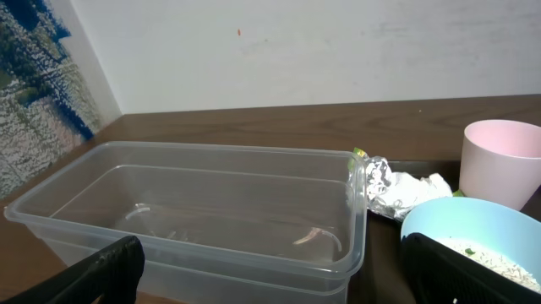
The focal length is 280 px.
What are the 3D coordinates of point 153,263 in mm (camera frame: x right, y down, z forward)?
(-94, 88, 216)

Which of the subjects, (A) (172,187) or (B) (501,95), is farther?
(B) (501,95)

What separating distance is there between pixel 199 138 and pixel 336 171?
35.1 cm

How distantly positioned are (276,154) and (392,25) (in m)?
0.396

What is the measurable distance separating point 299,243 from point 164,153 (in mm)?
187

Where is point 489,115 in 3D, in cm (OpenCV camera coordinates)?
(38.2, -6.6, 47.7)

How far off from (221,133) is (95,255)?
0.489 m

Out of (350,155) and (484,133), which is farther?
(484,133)

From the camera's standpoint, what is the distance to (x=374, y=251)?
0.892 ft

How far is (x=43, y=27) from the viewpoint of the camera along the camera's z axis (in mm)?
526

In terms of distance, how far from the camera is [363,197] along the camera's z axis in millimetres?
205

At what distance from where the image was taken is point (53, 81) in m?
0.547

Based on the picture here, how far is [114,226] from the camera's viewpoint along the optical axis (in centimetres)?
35.4

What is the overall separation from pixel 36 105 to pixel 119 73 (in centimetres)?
19.6

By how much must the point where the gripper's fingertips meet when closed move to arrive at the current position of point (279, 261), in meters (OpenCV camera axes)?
(0.005, 0.034, 0.076)

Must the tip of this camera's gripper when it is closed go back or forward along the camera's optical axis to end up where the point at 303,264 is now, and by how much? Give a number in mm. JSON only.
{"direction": "forward", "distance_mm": 73}

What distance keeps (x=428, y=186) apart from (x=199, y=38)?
0.520m

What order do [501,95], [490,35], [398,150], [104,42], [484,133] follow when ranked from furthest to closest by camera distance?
[104,42] → [501,95] → [490,35] → [398,150] → [484,133]

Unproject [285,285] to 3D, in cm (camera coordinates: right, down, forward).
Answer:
(0.9, 9.0, 18.5)

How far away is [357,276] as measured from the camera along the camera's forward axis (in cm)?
25.1

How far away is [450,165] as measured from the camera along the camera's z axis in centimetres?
37.0

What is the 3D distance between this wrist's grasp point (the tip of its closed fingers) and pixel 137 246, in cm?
4.5

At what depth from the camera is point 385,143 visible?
1.447 ft

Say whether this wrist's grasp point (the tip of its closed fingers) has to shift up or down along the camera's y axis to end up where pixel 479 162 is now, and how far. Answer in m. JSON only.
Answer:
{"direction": "up", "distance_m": 0.024}

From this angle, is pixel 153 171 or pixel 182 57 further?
pixel 182 57

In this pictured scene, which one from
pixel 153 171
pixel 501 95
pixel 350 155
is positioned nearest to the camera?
pixel 350 155

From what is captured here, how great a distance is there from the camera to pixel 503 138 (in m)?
0.291
